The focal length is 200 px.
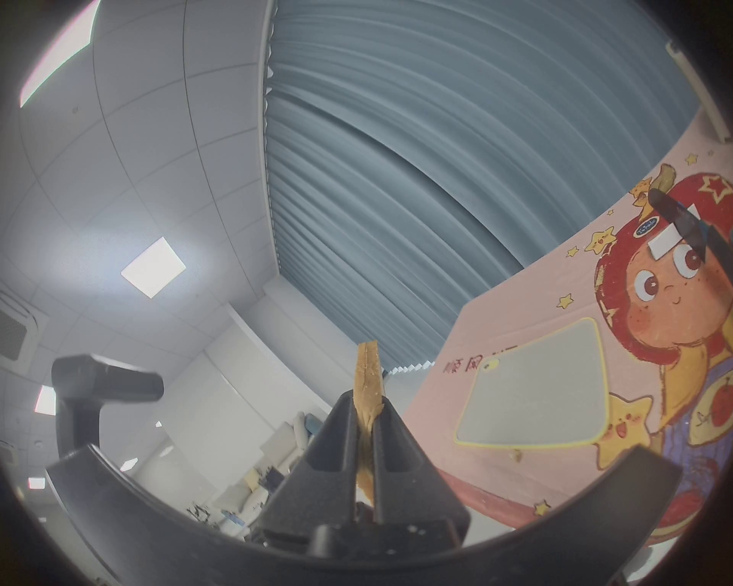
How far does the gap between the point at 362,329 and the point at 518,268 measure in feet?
7.355

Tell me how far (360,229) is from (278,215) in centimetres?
136.0

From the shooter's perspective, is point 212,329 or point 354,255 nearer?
point 354,255

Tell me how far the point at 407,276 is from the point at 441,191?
75.8cm

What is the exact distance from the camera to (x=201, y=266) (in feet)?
6.479

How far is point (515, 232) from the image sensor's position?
2.698 ft

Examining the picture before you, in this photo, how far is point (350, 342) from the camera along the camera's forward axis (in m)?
3.529

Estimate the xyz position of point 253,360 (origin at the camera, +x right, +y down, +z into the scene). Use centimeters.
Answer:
(-203.3, 123.0, 318.8)

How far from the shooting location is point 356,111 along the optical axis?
88.3 cm

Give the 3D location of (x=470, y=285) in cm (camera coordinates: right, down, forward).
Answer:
(70.2, -4.6, 124.0)

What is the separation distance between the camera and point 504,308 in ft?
1.512

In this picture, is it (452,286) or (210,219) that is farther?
(210,219)

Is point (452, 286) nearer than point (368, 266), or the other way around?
point (452, 286)

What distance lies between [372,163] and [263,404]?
12.461 ft

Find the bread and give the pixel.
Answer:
[368, 381]

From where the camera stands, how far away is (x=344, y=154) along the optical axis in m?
1.145

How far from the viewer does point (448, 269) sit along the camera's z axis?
1.283 metres

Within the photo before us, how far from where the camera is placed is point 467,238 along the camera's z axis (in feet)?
3.351
